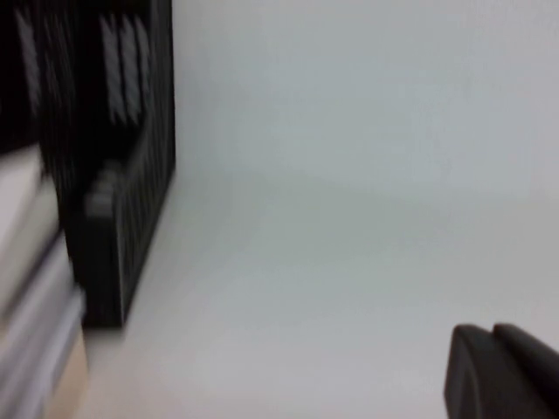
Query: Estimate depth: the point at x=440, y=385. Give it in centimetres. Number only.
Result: 36.7
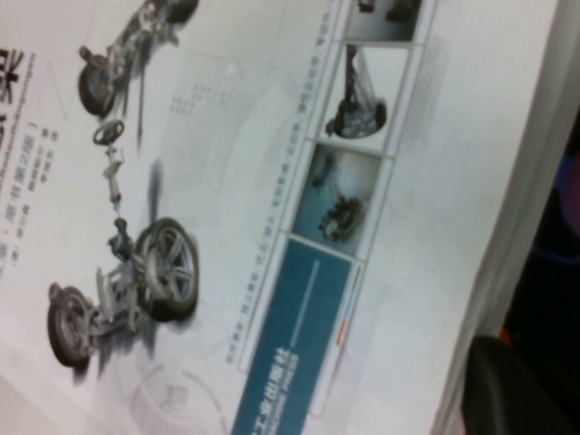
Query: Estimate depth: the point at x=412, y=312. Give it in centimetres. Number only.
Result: 11.8
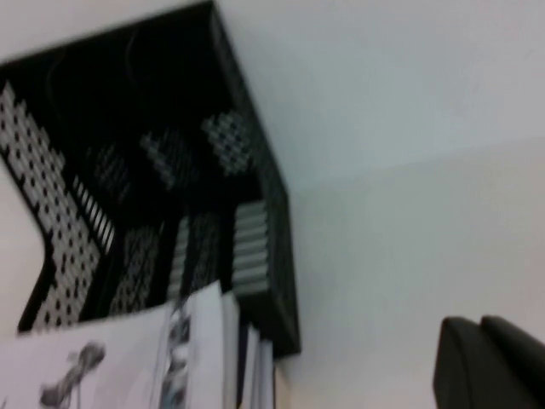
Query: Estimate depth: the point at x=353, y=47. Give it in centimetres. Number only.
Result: 54.8
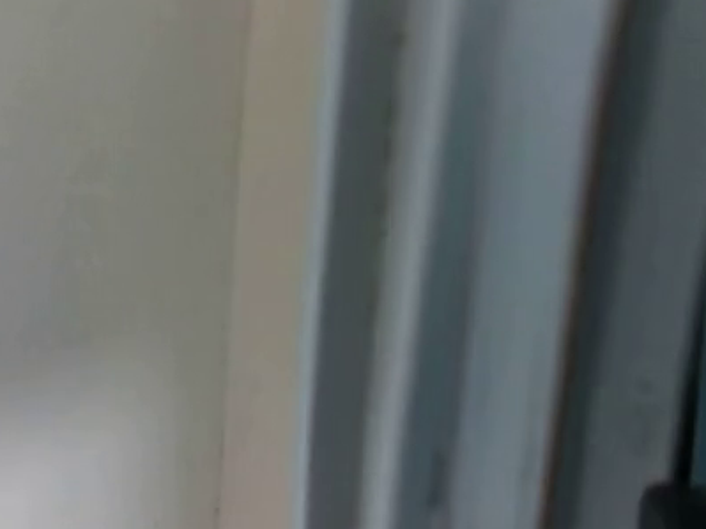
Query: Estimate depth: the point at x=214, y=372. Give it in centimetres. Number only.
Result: 21.7
